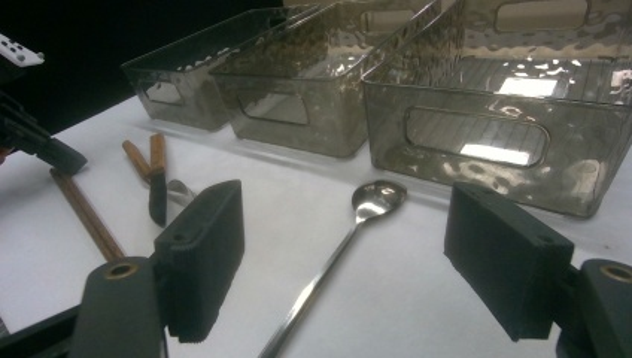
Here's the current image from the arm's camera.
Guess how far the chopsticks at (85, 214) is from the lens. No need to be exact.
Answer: Approx. 30 cm.
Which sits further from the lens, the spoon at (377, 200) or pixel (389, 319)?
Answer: The spoon at (377, 200).
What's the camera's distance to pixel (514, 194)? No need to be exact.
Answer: Approx. 21 cm.
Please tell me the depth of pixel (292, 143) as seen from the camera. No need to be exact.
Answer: Approx. 31 cm.
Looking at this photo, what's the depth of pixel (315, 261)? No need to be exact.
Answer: Approx. 21 cm.
